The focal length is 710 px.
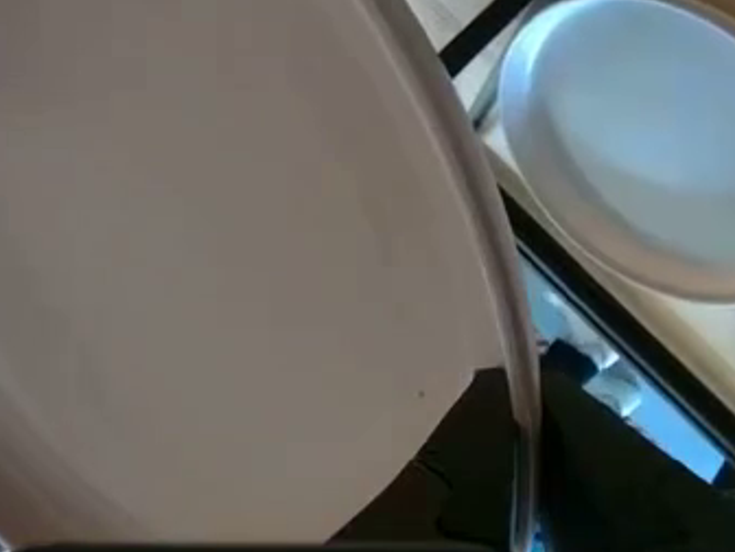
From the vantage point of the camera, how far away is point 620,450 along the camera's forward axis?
74mm

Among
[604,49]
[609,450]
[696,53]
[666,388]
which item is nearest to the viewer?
[609,450]

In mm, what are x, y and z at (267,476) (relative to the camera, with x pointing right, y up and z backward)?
(-22, -46, -168)

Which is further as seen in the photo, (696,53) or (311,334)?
(696,53)

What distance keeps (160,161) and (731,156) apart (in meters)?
0.281

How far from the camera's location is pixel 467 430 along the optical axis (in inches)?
3.22

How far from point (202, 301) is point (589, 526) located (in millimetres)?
110

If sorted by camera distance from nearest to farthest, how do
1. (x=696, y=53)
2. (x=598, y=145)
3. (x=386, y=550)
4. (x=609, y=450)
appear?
(x=386, y=550) → (x=609, y=450) → (x=696, y=53) → (x=598, y=145)

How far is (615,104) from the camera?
1.178 feet

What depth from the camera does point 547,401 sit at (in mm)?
90

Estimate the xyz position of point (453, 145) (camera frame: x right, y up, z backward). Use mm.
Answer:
(10, 14, -76)

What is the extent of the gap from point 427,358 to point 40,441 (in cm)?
12.8

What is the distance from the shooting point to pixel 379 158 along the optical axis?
11.2 cm

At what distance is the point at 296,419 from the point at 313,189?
0.054 meters

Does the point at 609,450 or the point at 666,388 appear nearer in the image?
the point at 609,450

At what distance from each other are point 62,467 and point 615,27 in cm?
29.0

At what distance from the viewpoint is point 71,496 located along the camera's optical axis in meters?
0.198

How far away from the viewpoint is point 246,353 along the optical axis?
15.9 centimetres

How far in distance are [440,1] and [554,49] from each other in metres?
0.084

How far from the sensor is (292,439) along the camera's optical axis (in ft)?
0.520

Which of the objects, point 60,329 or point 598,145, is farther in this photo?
point 598,145

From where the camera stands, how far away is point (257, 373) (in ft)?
0.521

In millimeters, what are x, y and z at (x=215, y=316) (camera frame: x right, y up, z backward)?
(-32, -9, -160)
